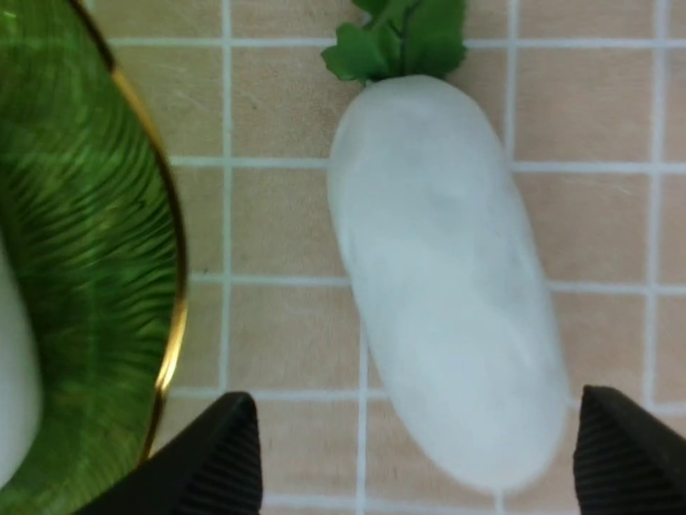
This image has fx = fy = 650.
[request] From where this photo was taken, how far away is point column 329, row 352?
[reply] 23.7 cm
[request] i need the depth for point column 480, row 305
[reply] 18.2 cm
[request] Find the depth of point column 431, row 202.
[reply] 18.1 cm
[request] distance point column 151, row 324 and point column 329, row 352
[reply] 6.3 cm
